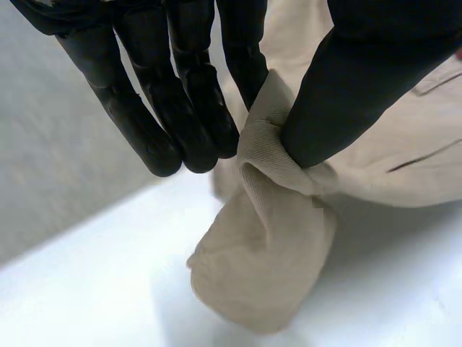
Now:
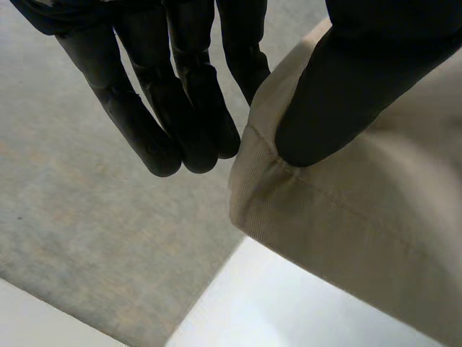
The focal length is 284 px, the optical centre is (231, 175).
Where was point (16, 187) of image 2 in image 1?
out of view
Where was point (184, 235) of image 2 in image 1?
[49, 169]
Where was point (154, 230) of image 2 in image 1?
[7, 145]
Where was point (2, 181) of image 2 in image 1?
out of view
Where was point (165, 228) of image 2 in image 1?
[26, 149]
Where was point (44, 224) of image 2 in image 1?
out of view
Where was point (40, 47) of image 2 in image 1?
out of view
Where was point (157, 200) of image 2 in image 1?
[28, 110]
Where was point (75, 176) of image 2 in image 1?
out of view
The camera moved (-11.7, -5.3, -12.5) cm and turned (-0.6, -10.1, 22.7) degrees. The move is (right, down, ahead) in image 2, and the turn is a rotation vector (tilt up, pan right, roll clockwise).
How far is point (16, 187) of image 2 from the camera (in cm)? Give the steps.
Match in image 1: out of view, so can't triangulate
Depth by eye ≈ 61.5 cm
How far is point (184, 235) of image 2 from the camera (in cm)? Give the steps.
Match in image 1: (49, 169)
Lens distortion: small
With the camera's turn undone = (49, 169) rotated by (0.6, 10.1, -22.7) degrees = (122, 222)
Parallax in x = 122 − 184 = -62 px
Pixels from centre = 122 − 231 = -109 px
Depth = (focal length × move right − pixels from centre × move ahead) / parallax = (284 × (-11.7) − (-109) × (-12.5)) / (-62) = (-3322.8 − 1362.5) / (-62) = -4685.3 / (-62) = 75.6 cm
